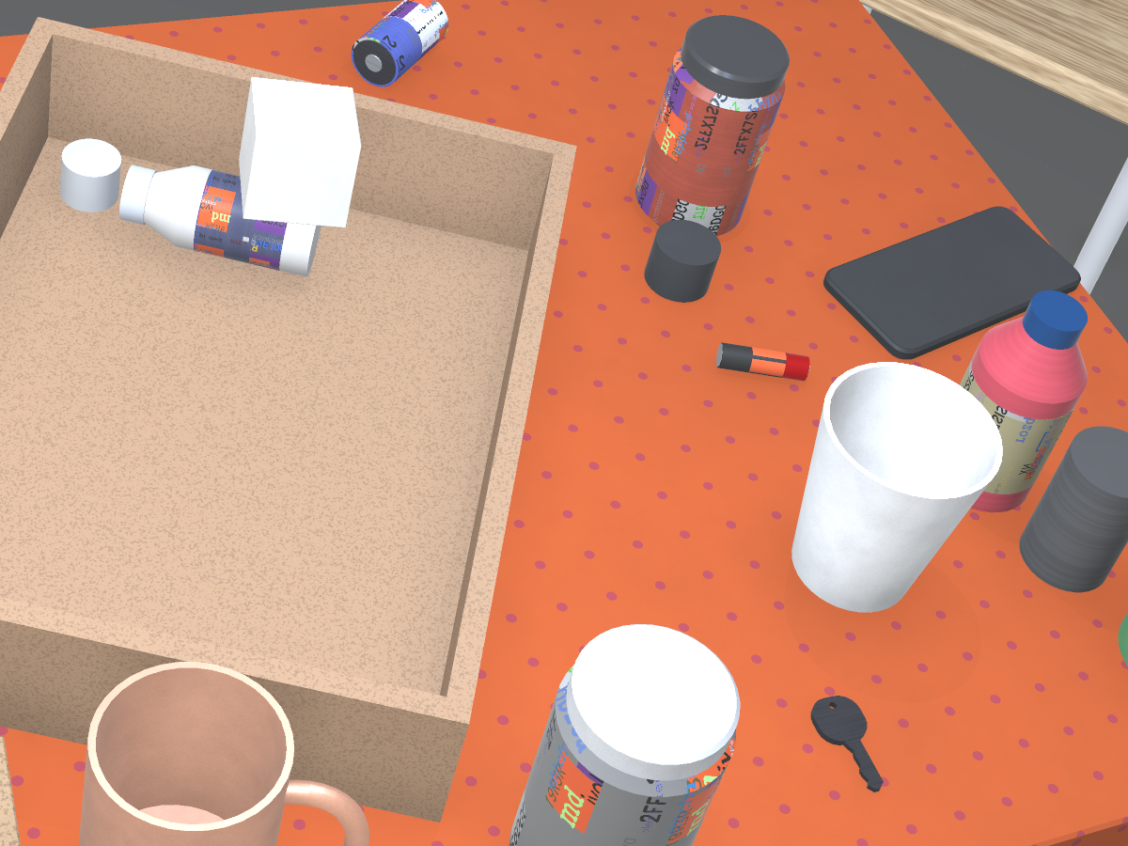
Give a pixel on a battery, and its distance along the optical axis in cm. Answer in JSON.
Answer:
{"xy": [762, 362], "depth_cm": 121.5}

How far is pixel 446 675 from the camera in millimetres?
1001

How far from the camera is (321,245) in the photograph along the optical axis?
1220 millimetres

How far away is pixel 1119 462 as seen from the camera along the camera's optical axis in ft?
3.68

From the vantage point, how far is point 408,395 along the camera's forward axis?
1155mm

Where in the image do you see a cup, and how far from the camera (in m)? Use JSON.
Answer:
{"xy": [906, 446], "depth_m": 1.124}

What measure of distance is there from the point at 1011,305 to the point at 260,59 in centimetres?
47.2

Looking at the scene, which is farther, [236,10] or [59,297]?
[236,10]

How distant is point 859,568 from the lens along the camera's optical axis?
1.09 metres

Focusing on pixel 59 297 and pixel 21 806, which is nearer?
pixel 21 806

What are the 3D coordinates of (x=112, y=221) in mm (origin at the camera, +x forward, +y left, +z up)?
(1199, 246, 110)

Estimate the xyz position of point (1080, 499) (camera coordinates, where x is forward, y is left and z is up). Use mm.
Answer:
(1117, -262, -39)

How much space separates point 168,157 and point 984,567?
50.2 centimetres

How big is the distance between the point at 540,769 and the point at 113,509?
0.27m

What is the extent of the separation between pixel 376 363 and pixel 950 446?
0.992 ft

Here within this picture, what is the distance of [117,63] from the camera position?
119.4cm

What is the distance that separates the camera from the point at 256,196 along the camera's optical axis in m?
1.14

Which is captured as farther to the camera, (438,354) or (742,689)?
(438,354)

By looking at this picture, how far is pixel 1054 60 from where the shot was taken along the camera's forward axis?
2.13 metres
